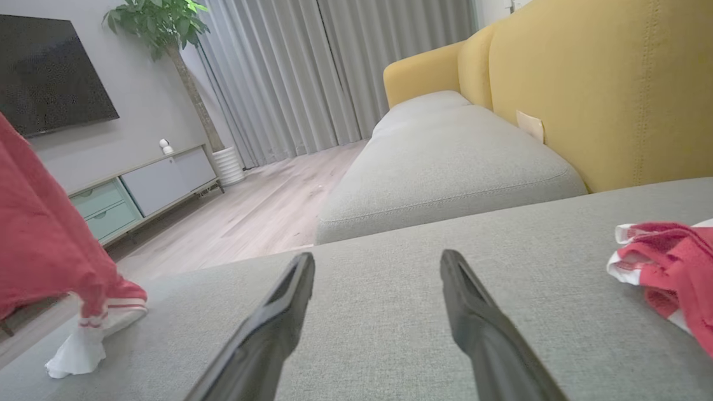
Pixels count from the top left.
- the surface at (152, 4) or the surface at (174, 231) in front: the surface at (174, 231)
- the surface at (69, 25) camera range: 2.37 m
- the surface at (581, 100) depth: 0.58 m
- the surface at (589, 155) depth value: 0.57 m
